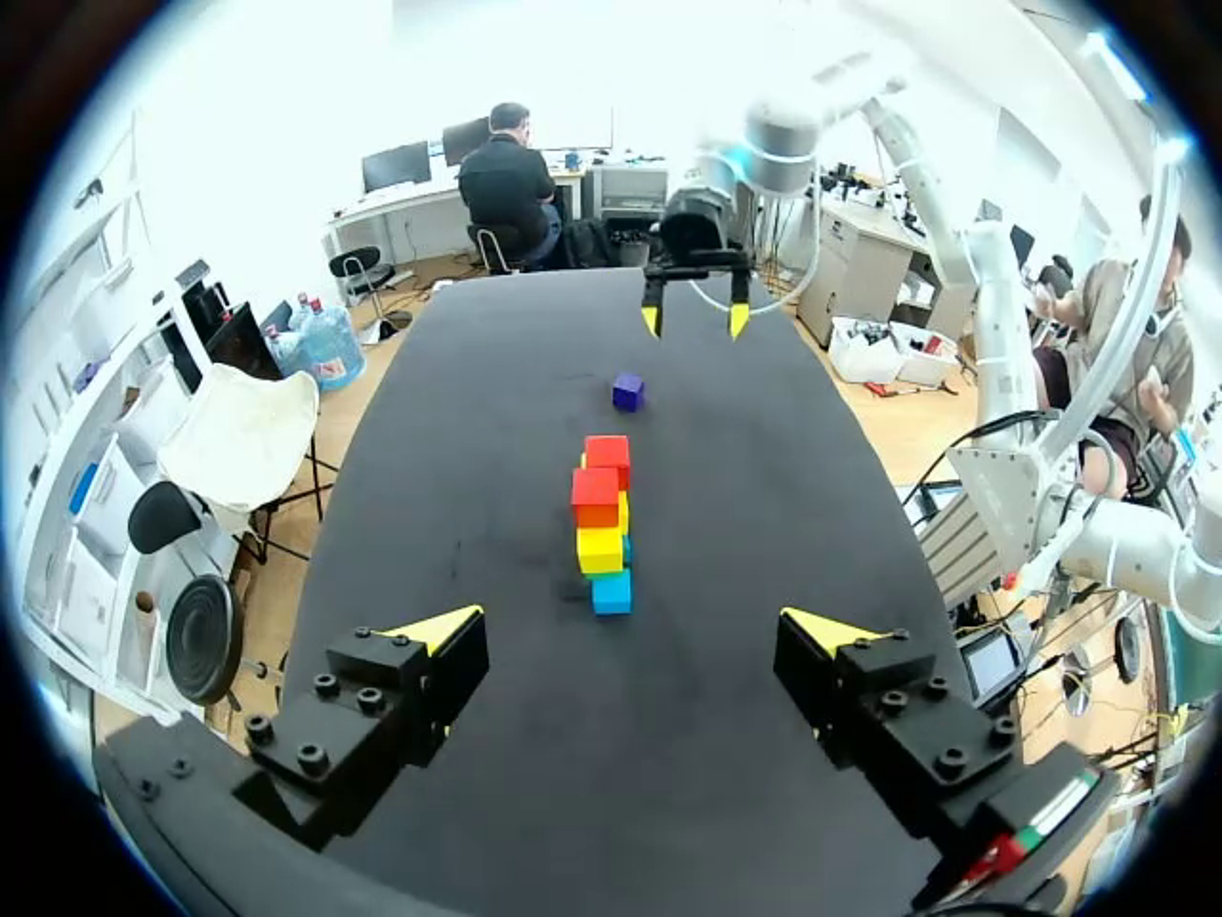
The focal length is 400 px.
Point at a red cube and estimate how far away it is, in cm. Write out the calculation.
Location: (596, 486)
Opposite edges: (594, 469), (594, 526)
Apparent span = 526 - 469 = 57 px
True span ≈ 3.9 cm
Depth = focal length · true span / apparent span = 400 · 3.9 / 57 = 27.4 cm
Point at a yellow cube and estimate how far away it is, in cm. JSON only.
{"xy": [600, 545], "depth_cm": 27.5}
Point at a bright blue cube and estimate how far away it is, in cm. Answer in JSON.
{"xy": [613, 591], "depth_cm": 31.1}
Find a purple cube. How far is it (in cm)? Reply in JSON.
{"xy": [631, 386], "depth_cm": 47.1}
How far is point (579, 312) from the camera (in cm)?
64.6
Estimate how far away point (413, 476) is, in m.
0.415
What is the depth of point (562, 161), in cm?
203.7
